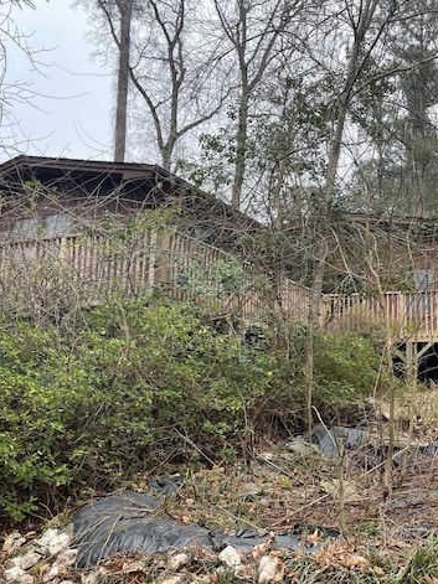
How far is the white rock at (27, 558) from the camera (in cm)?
311.9
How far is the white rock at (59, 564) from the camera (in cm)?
304.5
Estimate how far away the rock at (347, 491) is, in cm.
361.5
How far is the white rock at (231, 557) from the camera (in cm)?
269.3
